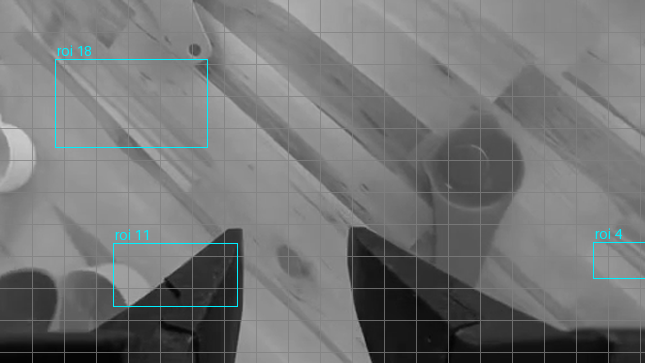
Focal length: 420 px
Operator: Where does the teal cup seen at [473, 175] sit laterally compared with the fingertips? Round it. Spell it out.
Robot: Right by fourteen centimetres
